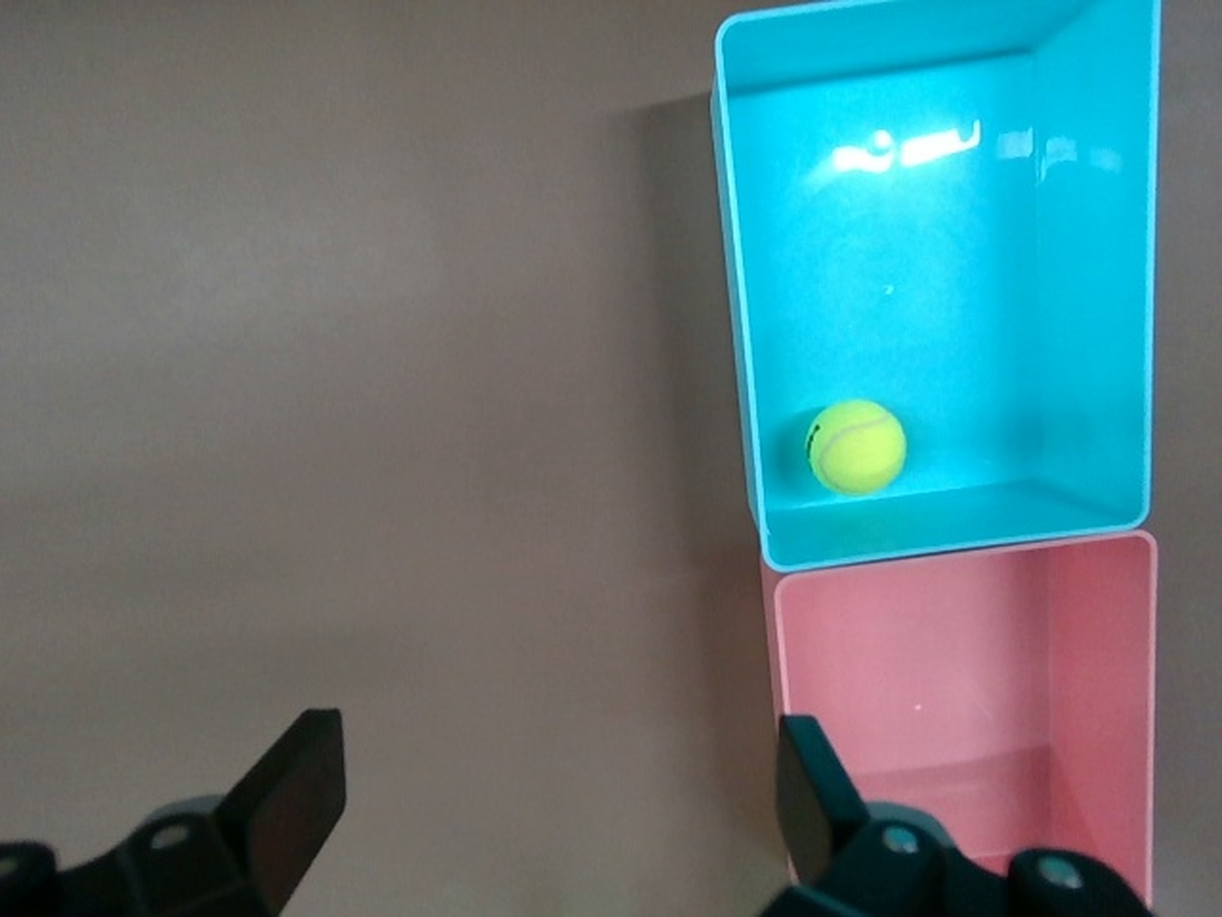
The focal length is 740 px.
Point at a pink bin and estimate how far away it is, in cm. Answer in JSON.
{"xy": [978, 682], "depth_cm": 57.7}
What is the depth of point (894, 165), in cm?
50.2
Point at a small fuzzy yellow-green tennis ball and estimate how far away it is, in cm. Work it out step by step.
Position in the image: (854, 440)
Opposite edges: (806, 447), (905, 447)
Size in pixels = 905 - 806 = 99 px
Physical size: about 6.3 cm
Depth = focal length * physical size / size in pixels = 740 * 6.3 / 99 = 47.1 cm
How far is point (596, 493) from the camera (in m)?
0.545
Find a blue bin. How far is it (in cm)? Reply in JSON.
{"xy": [936, 163], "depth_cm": 50.2}
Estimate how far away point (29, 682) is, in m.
0.573
